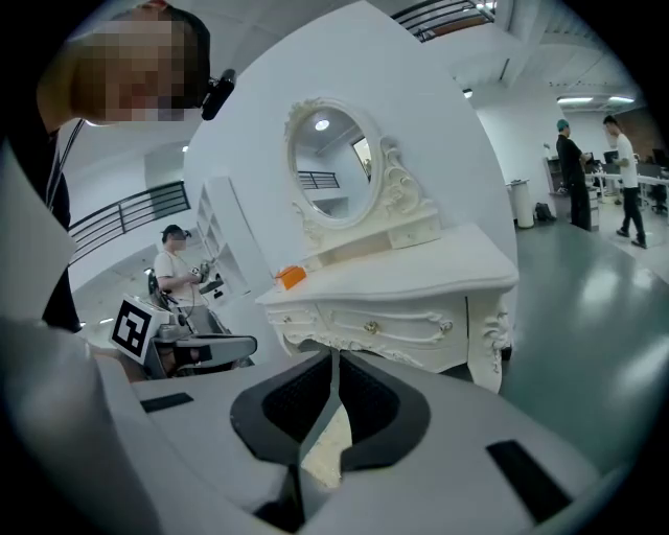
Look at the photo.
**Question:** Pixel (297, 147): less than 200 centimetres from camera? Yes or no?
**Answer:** Yes.

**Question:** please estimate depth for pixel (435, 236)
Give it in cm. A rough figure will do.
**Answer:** ~44 centimetres.

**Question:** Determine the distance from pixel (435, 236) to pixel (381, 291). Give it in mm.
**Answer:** ~297 millimetres.

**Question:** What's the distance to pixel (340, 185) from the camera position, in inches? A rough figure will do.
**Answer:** ~29 inches.

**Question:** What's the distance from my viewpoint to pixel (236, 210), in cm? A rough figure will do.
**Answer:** ~129 centimetres.

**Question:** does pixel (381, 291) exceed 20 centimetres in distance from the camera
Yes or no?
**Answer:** Yes.

